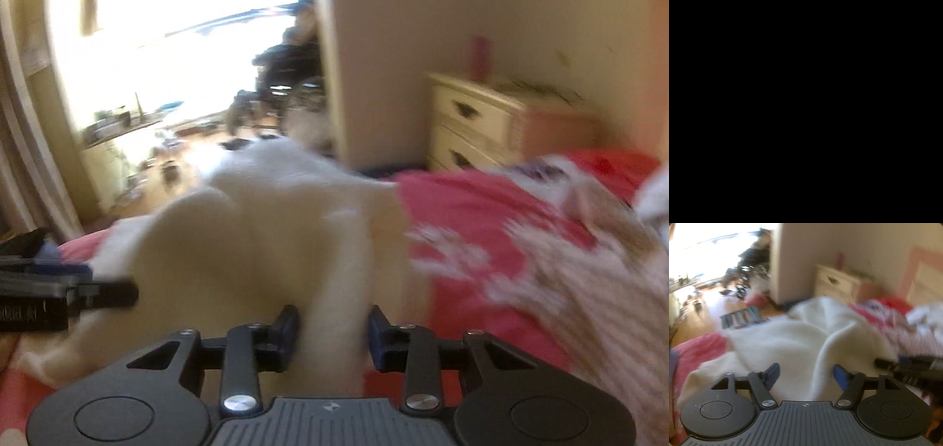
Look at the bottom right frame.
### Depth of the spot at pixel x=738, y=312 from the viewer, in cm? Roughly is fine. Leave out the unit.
86

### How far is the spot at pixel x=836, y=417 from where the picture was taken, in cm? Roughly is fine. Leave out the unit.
5

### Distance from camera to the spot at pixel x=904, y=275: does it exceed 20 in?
Yes

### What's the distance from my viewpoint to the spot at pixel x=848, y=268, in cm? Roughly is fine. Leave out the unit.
116

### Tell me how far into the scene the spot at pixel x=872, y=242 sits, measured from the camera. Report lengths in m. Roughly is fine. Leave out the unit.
0.91

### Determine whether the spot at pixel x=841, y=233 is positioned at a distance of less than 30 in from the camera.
No

